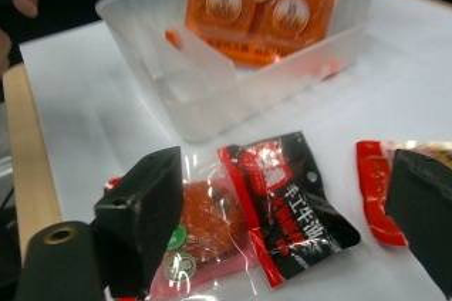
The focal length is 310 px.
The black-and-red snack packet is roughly 0.058 m across.
